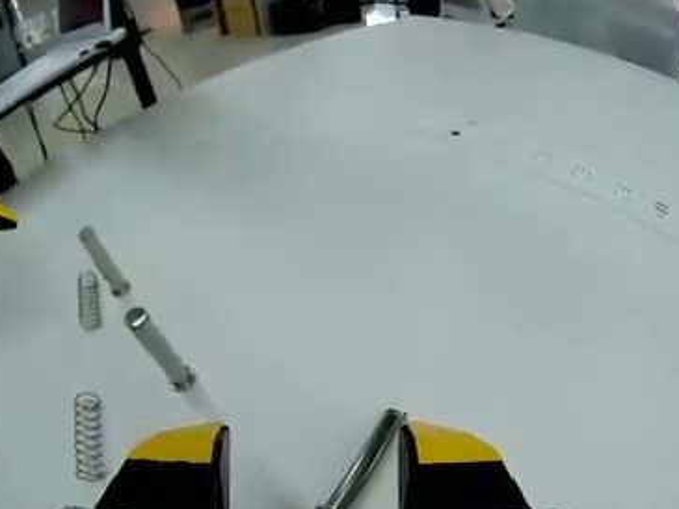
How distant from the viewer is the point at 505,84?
1.639 feet

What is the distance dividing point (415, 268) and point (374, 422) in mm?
107

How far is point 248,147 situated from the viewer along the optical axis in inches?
16.14

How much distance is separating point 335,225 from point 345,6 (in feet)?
17.304

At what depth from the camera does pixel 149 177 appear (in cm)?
39.2

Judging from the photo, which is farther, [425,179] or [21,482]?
[425,179]

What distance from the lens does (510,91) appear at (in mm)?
473

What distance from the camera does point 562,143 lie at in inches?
14.07

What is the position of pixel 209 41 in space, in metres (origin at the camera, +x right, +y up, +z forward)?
(-1.633, 2.796, 4.406)

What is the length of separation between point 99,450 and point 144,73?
70.3cm

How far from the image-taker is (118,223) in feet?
1.087

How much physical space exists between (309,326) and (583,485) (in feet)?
0.566

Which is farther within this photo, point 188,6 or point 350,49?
point 188,6

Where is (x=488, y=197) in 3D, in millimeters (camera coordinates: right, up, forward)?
(119, 45, 297)

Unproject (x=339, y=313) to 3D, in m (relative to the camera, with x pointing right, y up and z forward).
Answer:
(0.000, -0.034, 0.229)

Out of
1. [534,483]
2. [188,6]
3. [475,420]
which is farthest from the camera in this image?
[188,6]

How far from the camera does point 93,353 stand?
21.8cm

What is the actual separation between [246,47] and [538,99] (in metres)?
4.364

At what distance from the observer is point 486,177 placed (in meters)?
0.320

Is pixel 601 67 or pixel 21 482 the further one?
pixel 601 67

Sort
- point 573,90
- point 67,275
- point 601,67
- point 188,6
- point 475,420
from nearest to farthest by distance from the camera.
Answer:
point 475,420 < point 67,275 < point 573,90 < point 601,67 < point 188,6

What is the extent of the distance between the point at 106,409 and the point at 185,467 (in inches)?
5.98

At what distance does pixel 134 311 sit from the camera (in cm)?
16.5
